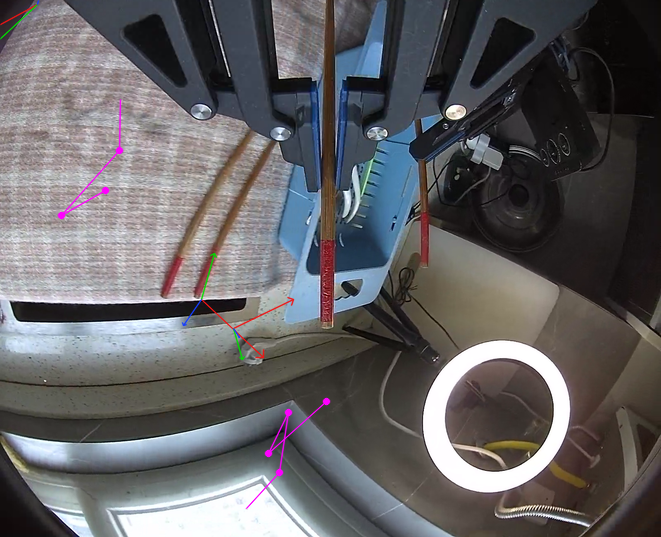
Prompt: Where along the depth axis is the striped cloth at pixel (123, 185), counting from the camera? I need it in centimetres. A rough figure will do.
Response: 16

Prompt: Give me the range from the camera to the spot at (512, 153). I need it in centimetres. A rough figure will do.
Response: 54

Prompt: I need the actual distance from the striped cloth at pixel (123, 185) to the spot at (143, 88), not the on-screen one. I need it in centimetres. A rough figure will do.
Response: 8

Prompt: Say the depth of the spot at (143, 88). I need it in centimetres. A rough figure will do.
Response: 13

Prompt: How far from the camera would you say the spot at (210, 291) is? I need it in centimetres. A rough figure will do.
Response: 25

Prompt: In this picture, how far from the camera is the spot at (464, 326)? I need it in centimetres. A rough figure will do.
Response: 45

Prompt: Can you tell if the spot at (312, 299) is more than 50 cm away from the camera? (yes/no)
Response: no

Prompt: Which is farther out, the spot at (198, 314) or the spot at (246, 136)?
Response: spot at (198, 314)

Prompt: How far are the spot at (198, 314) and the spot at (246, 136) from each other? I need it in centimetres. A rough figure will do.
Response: 22

